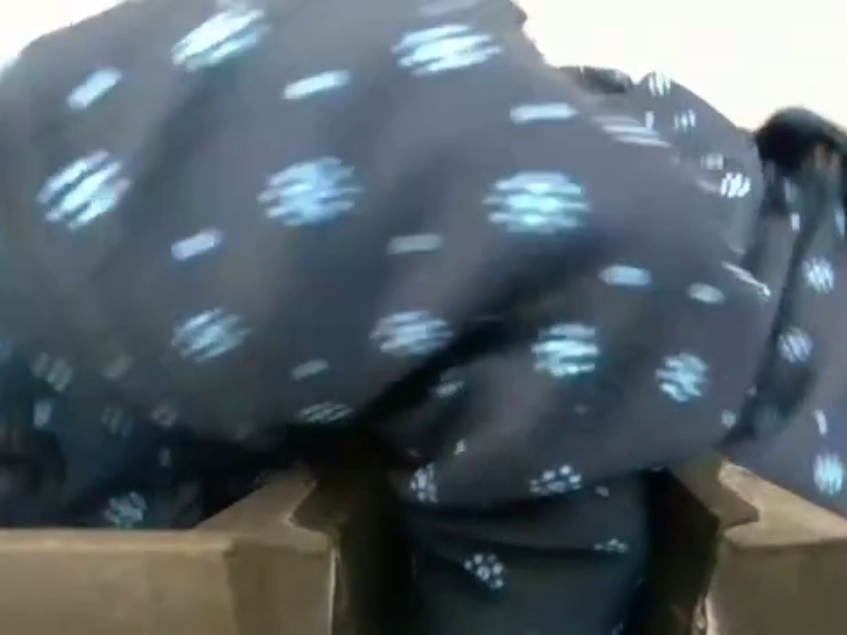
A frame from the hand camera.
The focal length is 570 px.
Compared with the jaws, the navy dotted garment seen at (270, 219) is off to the left.
